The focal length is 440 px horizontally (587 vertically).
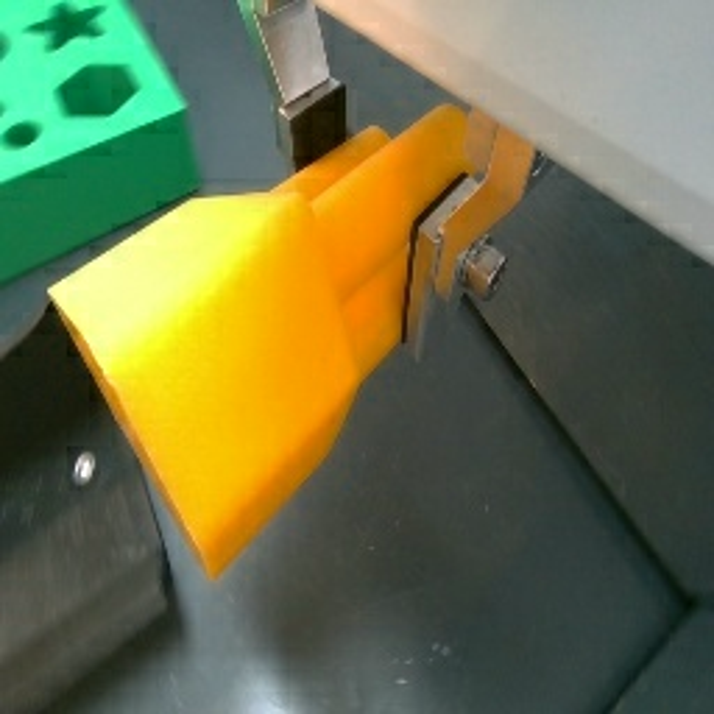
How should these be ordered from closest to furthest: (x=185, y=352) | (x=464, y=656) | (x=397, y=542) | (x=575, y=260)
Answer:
(x=185, y=352) → (x=464, y=656) → (x=397, y=542) → (x=575, y=260)

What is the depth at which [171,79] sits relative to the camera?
384mm

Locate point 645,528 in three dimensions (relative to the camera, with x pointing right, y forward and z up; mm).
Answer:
(148, 214, -64)

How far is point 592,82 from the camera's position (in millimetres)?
60

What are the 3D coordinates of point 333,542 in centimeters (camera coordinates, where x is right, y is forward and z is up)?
(-0.8, 21.6, -6.9)

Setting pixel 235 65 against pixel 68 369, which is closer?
pixel 68 369

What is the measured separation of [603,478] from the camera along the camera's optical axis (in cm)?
22.6

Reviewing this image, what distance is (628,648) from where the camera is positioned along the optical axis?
200 millimetres

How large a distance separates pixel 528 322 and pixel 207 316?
21.5cm

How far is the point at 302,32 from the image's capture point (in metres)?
0.128

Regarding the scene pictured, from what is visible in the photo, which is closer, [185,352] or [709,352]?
[185,352]

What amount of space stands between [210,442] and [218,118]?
0.329m

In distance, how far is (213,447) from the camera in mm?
87

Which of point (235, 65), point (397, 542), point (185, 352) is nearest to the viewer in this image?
point (185, 352)

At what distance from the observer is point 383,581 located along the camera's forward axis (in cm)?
20.9

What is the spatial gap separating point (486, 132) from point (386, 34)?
4.0 centimetres

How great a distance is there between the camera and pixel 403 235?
121 mm

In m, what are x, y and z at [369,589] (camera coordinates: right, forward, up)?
(0.010, 0.207, -0.083)

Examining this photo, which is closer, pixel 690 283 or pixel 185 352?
pixel 185 352

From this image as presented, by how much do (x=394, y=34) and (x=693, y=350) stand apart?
0.669 ft

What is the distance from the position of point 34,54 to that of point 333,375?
1.094 ft

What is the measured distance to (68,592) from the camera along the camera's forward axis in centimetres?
19.4

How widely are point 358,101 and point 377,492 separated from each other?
0.238 metres
